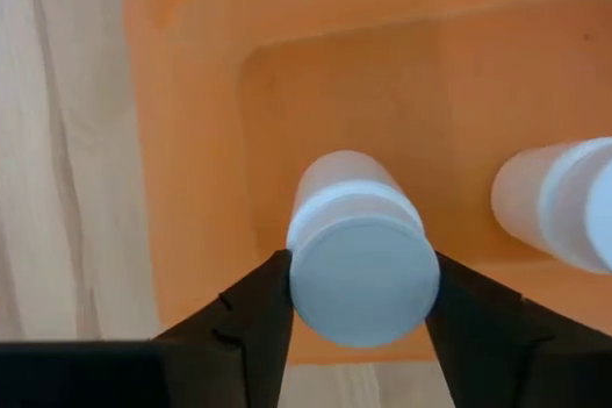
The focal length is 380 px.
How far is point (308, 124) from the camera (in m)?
0.17
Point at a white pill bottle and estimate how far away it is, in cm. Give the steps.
Pixel: (360, 263)
Edge pixels: (293, 255), (428, 241)
Apparent span = √((428 - 293)² + (255 - 241)²) = 136 px
True span ≈ 3.1 cm
Distance = focal length × true span / apparent span = 380 × 3.1 / 136 = 8.7 cm
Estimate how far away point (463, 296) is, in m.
0.08
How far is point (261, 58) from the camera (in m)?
0.17
